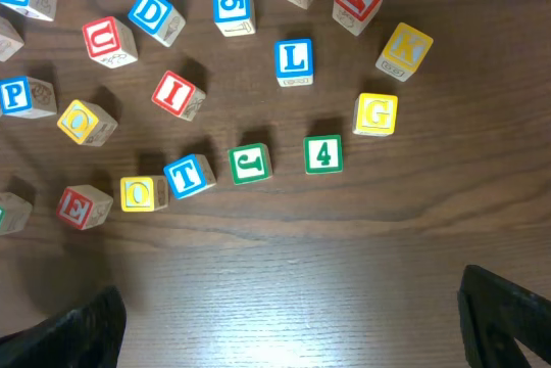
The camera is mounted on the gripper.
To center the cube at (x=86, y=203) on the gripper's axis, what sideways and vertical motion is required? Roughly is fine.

left 7 inches, down 3 inches

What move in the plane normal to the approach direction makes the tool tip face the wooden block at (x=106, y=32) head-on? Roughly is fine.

left 6 inches, up 3 inches

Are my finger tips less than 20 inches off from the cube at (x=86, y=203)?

yep

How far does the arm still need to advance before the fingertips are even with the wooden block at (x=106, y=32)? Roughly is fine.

roughly 9 inches

